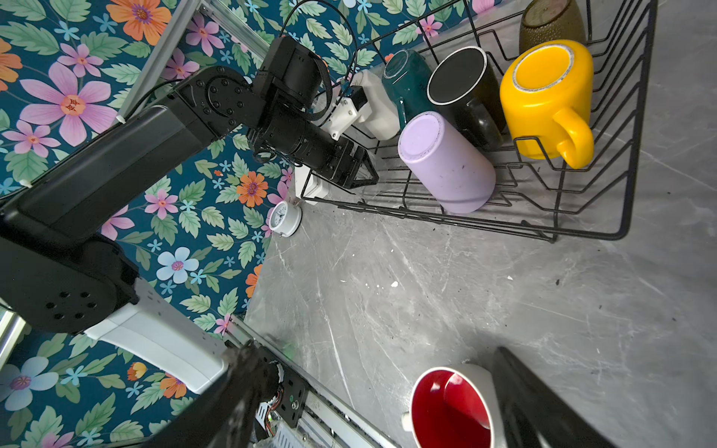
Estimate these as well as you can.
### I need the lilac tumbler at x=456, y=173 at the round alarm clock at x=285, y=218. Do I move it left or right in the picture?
Left.

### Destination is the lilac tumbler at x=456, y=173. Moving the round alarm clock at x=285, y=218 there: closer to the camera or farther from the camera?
Closer.

